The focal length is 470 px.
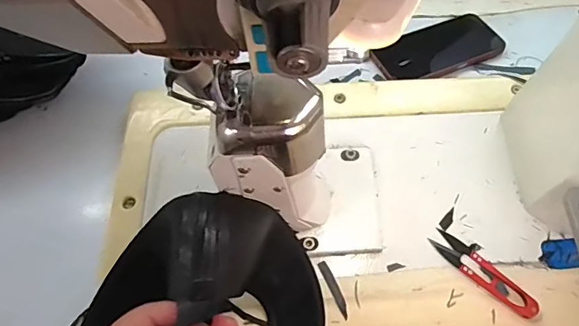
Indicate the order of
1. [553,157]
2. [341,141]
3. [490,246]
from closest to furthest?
1. [553,157]
2. [490,246]
3. [341,141]

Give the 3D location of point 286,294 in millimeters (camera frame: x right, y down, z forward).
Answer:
(0, 104, 388)

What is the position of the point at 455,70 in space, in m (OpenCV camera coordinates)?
(0.197, -0.108, 0.525)

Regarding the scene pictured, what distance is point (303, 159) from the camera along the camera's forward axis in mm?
319

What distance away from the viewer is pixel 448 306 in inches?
15.51

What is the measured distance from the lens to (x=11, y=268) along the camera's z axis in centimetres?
46.0

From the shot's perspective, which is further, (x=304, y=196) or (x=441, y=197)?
(x=441, y=197)

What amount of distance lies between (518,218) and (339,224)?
16.9 centimetres

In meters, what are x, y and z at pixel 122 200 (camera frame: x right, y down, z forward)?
(-0.150, 0.033, 0.464)

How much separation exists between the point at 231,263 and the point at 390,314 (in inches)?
6.18

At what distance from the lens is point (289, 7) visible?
0.140 metres

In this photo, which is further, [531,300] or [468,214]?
[468,214]

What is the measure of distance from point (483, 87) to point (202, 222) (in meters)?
0.333

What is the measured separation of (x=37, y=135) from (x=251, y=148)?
1.102 ft

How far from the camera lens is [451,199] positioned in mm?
433

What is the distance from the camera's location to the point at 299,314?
14.83 inches

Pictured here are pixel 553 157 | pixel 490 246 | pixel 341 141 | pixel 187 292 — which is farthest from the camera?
pixel 341 141

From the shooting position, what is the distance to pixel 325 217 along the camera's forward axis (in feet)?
1.402

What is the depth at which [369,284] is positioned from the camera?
408 mm

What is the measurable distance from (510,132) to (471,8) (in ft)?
0.772

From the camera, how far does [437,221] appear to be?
426 mm

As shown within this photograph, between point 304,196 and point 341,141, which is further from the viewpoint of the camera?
point 341,141

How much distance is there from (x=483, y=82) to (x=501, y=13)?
0.164 meters
